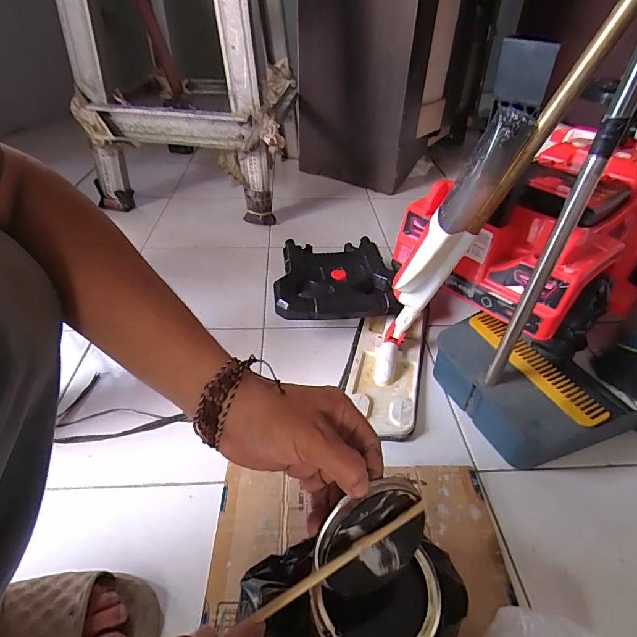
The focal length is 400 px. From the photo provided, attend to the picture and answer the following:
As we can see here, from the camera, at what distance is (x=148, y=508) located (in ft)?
1.583

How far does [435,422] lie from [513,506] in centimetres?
14.3

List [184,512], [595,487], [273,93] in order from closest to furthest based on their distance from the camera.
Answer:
[184,512] < [595,487] < [273,93]

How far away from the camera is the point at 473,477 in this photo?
20.48 inches

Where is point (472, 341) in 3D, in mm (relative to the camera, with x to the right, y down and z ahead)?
(246, 37, 632)

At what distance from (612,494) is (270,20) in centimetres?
145.7

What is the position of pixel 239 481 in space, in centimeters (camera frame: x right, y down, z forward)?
(-10.1, 20.6, 50.2)

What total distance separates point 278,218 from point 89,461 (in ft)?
2.448

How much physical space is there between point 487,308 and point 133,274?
1.702 ft

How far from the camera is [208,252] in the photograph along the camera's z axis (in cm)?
97.1

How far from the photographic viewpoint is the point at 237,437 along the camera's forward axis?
0.808 ft

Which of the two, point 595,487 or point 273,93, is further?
point 273,93

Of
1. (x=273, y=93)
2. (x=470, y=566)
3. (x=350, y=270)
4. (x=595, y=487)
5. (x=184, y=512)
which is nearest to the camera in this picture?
(x=470, y=566)

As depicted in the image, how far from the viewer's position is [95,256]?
0.838 feet

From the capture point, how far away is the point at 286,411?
0.242 metres

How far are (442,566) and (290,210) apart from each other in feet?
3.219

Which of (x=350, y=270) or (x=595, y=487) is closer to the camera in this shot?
(x=595, y=487)

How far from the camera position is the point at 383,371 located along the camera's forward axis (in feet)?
2.096

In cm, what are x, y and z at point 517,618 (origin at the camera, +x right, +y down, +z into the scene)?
(18.4, 27.7, 36.5)

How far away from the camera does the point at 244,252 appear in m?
0.964

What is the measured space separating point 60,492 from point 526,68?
0.768 m

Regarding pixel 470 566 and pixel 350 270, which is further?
pixel 350 270

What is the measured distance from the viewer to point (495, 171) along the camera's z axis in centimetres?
47.1
